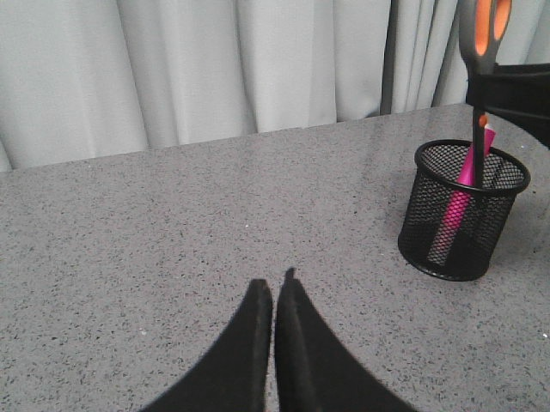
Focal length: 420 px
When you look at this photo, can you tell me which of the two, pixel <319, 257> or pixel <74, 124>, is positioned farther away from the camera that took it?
pixel <74, 124>
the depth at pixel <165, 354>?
30.6 centimeters
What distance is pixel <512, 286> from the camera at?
36.6 centimeters
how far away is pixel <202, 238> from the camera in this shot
41.4 centimeters
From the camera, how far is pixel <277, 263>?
38.7 centimeters
